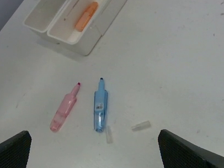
Q: How far do the fingertips need to slide left or right to match up with the pink marker at <63, 114>?
A: 6.8 cm to the left.
Q: Along the approach axis only, how far from the fingertips to the pink marker at <63, 114>?
A: 19.1 cm.
